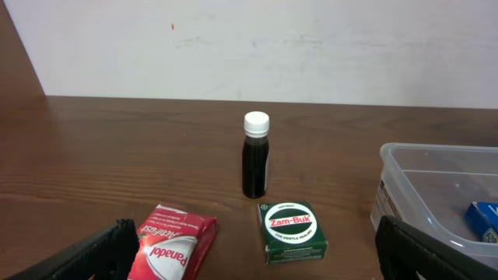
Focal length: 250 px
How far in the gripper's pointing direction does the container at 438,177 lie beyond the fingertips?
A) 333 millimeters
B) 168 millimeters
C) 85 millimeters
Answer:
B
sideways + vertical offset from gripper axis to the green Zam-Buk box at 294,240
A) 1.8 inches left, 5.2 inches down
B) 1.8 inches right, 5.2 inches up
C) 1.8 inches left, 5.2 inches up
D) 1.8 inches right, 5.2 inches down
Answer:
D
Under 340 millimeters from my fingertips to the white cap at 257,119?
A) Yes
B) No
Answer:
A
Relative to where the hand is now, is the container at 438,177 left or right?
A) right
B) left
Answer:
A
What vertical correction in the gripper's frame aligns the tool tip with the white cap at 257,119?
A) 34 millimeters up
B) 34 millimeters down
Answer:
B
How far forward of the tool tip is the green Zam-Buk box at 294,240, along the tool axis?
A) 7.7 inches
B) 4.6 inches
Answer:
B
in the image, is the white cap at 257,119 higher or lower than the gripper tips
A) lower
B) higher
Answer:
B
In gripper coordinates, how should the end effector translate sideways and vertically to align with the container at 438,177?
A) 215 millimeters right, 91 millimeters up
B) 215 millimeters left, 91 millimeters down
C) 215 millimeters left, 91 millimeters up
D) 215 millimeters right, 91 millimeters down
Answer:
D
